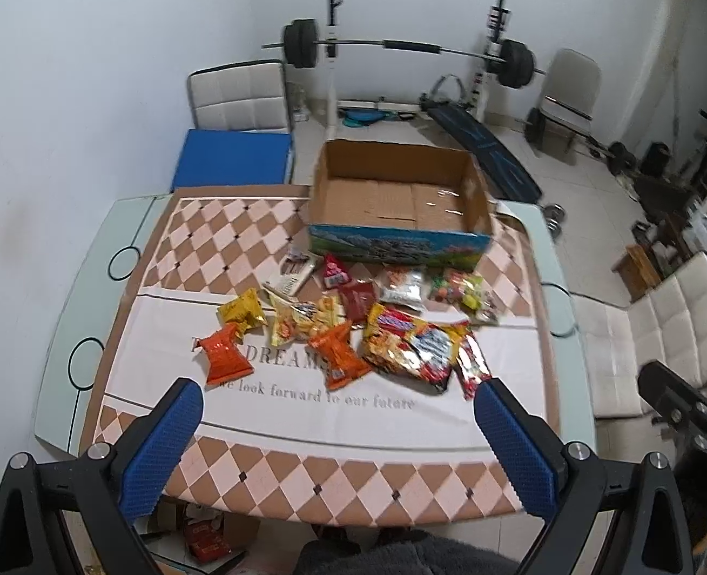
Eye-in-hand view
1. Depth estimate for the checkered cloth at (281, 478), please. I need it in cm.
45.3
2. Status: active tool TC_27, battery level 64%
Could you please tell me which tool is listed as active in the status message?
The active tool is TC_27.
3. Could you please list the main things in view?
Snack packets, cardboard box, table, chairs, barbell, gripper arms
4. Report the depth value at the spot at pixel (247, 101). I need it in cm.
111.1
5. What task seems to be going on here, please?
Packing or sorting snack packets
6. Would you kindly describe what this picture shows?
Two black gripper arms with blue pads reach toward a table holding colorful snack packets and an open cardboard box, with chairs and a barbell in the background.
